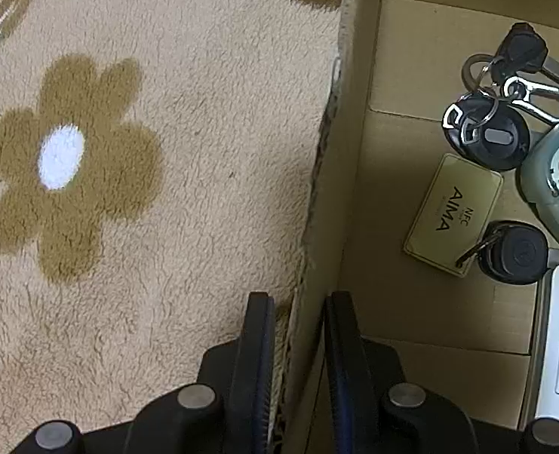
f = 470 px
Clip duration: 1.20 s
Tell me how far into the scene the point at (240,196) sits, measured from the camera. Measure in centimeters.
approximately 20 centimetres
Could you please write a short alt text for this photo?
A gripper straddles the wall of an open cardboard box holding small items, set on a soft flowered surface.
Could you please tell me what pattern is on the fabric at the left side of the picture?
A brown flower with a white centre
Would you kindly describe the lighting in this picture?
The lighting is soft and somewhat dim, with the inside of the box in shadow.
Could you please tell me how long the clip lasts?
1.20 s
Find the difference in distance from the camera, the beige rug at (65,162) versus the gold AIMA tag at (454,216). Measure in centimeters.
approximately 4 centimetres
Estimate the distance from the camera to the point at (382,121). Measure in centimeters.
approximately 20 centimetres
